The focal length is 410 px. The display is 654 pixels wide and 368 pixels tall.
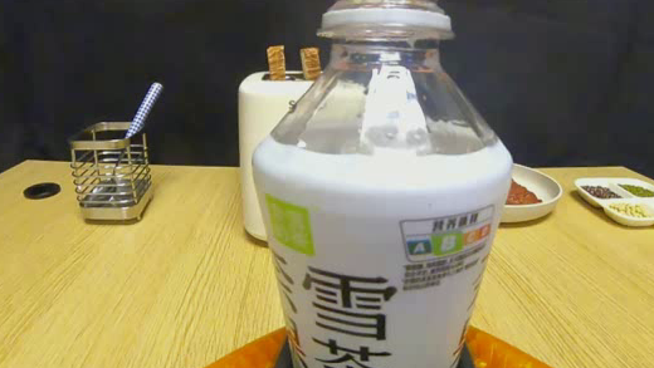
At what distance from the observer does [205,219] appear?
16.76 inches

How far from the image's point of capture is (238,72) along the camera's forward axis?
631mm

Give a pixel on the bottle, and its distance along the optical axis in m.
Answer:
(381, 280), 0.081 m

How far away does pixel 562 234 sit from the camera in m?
0.390

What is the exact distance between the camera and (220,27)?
1.974 ft

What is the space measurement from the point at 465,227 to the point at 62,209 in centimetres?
47.3

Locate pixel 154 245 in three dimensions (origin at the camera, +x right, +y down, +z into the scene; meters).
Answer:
(-0.161, 0.066, 0.355)

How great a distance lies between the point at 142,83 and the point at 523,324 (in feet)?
2.179

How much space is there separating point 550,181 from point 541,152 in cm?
27.4

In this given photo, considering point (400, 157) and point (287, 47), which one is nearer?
point (400, 157)

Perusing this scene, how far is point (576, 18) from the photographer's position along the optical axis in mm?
626

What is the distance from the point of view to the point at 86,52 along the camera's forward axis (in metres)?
0.606

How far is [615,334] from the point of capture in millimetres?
222

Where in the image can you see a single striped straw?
(146, 107)

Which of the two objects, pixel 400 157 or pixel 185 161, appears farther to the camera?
pixel 185 161

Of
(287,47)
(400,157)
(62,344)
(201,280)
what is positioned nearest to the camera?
(400,157)

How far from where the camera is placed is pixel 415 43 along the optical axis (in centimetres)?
8.3

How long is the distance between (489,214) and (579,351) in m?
0.222

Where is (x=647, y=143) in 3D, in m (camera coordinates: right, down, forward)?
(0.738, -0.097, 0.745)
